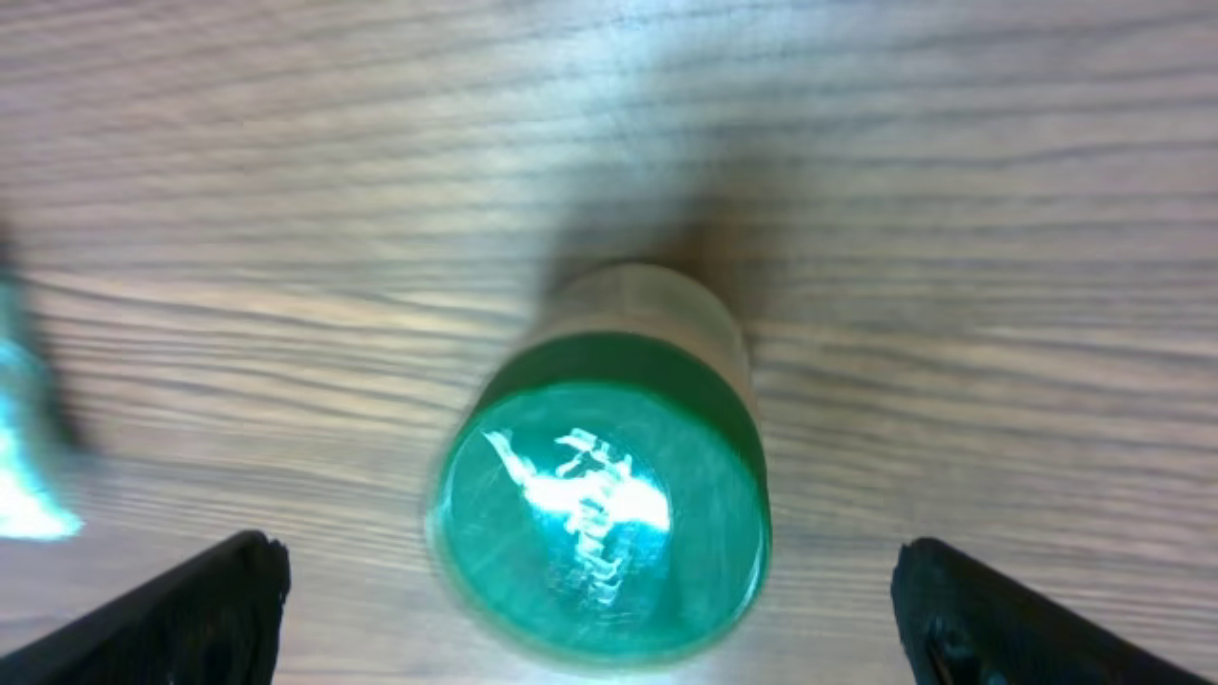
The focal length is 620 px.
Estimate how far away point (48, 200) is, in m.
0.204
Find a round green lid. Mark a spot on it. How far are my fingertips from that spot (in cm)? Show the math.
Where the fingertips would meet: at (602, 566), depth ≈ 9.5 cm
Round green lid: at (602, 512), depth ≈ 11.1 cm
Forward = object depth − fingertip depth = 11.1 − 9.5 = 1.6 cm
Right of the fingertips ≈ 0.0 cm
Down from the fingertips ≈ -0.4 cm
Straight-line distance = √(forward² + right² + down²) = √(1.6² + 0.0² + (-0.4)²) = 1.6 cm
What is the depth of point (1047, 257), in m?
0.165
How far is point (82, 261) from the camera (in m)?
0.210
